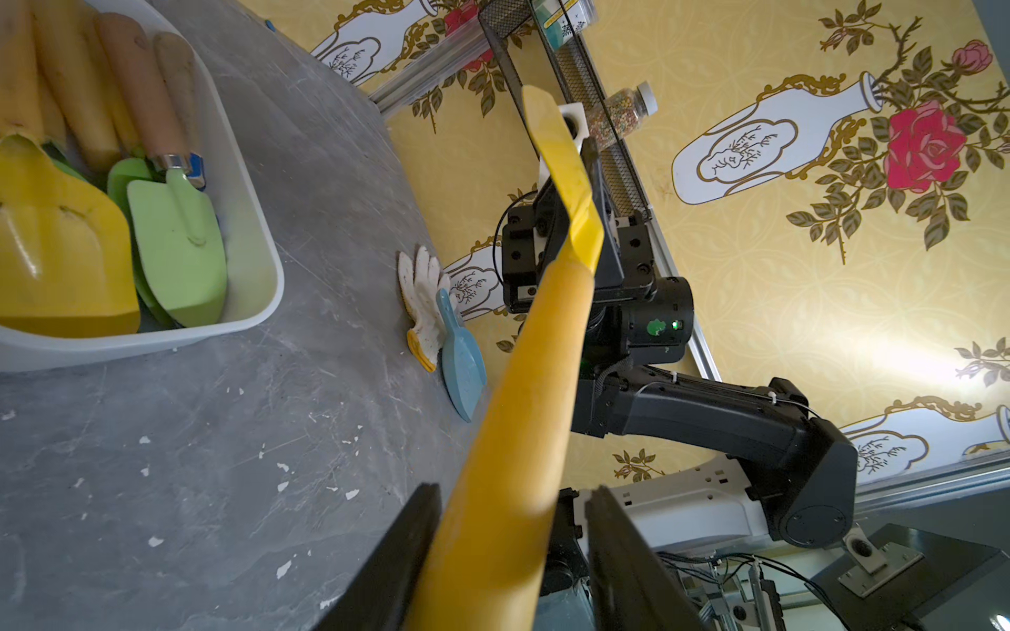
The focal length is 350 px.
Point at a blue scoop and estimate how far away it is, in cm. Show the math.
Position in the image: (464, 373)
Edges: (440, 289), (474, 409)
Span in pixels = sqrt((474 - 440)^2 + (409 - 289)^2) = 125 px
Real span ≈ 20.3 cm
Distance = focal length * real span / span in pixels = 350 * 20.3 / 125 = 56.8 cm
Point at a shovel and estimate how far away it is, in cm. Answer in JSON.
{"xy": [180, 246], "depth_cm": 23.1}
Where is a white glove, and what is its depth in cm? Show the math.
Position in the image: (422, 279)
Edges: (420, 247), (437, 365)
Span in pixels = sqrt((437 - 420)^2 + (365 - 247)^2) = 119 px
Real span ≈ 20.9 cm
Distance = focal length * real span / span in pixels = 350 * 20.9 / 119 = 61.5 cm
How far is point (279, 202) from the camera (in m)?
0.389
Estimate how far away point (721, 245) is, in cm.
66.1
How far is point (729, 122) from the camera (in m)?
0.633
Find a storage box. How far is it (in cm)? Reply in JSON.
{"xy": [257, 294], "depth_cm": 27.1}
